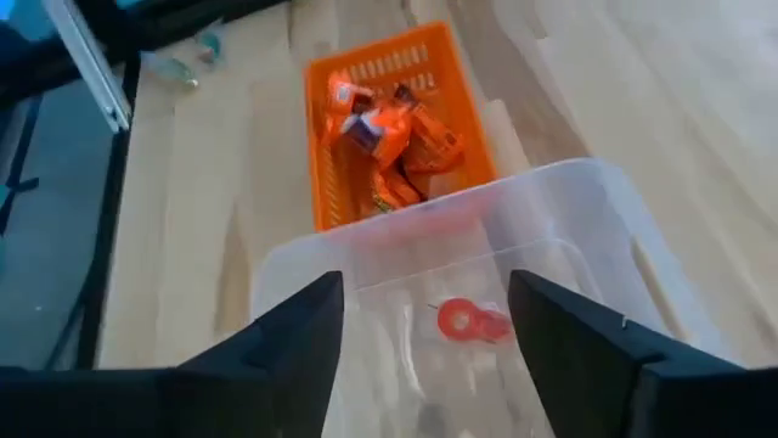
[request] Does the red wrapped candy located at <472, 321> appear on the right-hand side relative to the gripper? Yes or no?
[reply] Yes
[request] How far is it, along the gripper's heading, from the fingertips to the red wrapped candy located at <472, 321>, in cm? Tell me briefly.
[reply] 11.1cm from the fingertips.
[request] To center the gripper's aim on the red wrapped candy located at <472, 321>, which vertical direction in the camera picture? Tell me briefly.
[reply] In the picture, down.
